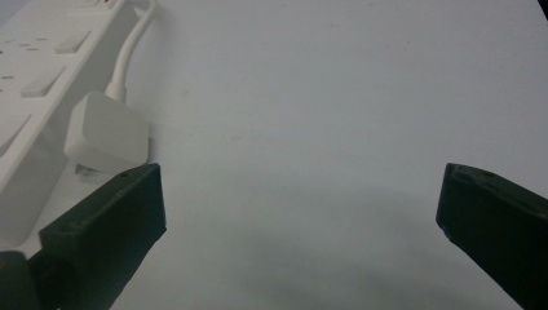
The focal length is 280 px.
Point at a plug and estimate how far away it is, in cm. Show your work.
Pixel: (107, 136)
Edges: (98, 170), (120, 104)
Span in the image = √((120 − 98)² + (170 − 104)²) = 70 px
Physical span ≈ 3.7 cm
Depth = focal length × physical span / span in the image = 280 × 3.7 / 70 = 14.8 cm
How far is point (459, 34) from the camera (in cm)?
22.1
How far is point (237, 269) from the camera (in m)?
0.122
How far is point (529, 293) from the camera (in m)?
0.065
